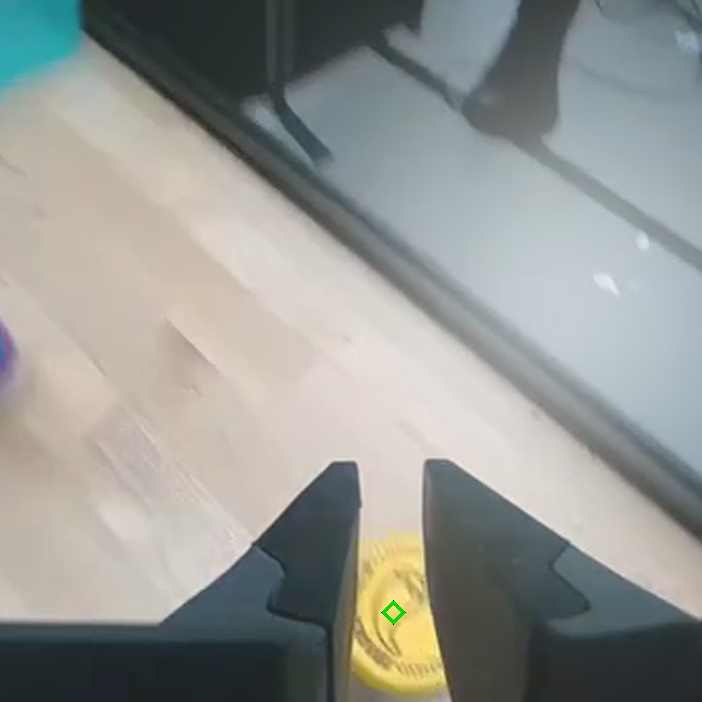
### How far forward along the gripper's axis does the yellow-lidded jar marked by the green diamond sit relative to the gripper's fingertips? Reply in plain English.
Estimated 66 mm.

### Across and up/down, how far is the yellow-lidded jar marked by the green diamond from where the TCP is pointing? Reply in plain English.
9 mm right and 83 mm down.

